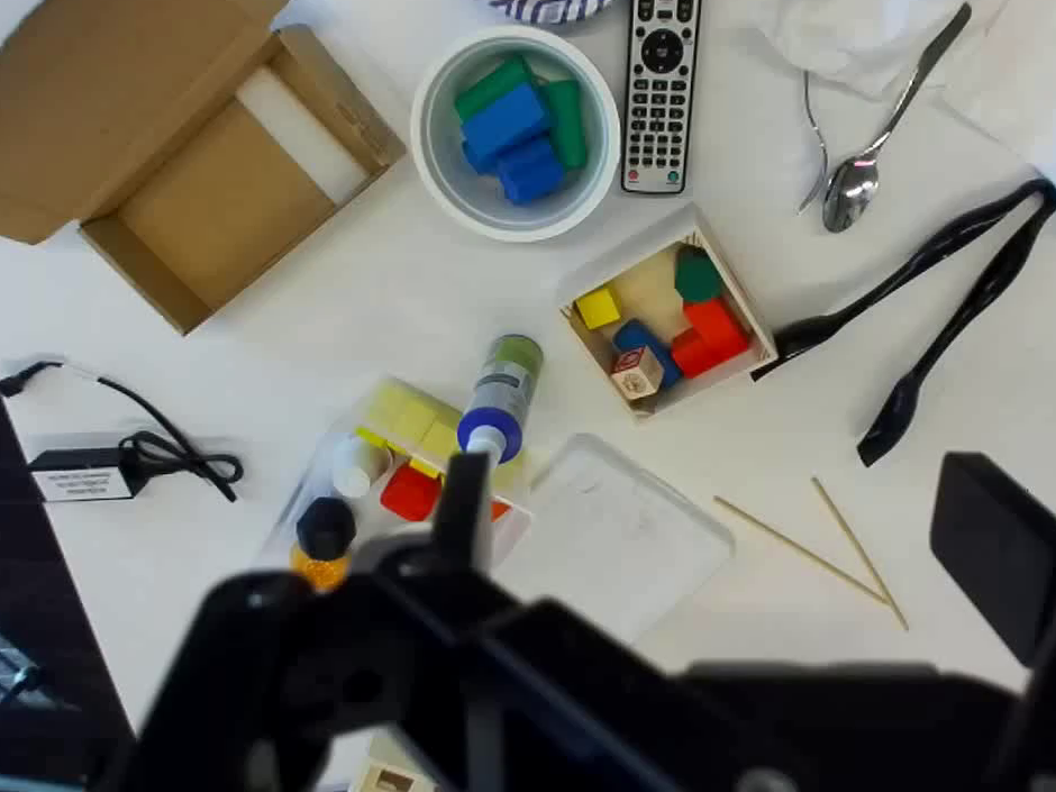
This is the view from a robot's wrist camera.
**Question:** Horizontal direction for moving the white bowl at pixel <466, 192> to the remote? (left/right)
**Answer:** right

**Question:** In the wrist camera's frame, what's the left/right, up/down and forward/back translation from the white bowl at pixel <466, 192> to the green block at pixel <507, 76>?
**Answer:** right by 0.037 m, then up by 0.068 m, then back by 0.070 m

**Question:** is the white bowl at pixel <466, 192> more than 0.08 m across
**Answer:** yes

